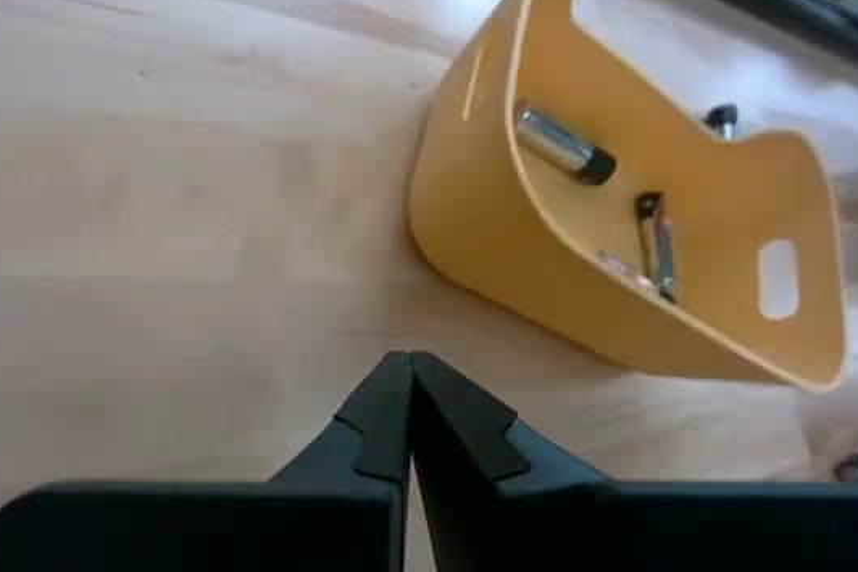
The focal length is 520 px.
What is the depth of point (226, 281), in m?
0.139
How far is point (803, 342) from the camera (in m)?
0.178
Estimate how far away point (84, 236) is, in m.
0.125
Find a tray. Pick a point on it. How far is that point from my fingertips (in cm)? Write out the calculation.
Where the fingertips would meet: pixel (415, 378), depth ≈ 11.0 cm
Tray: pixel (621, 234), depth ≈ 21.8 cm
Forward = object depth - fingertip depth = 21.8 - 11.0 = 10.8 cm
Right of the fingertips ≈ 9.7 cm
Down from the fingertips ≈ -4.1 cm
Total distance = √(forward² + right² + down²) = √(10.8² + 9.7² + (-4.1)²) = 15.1 cm
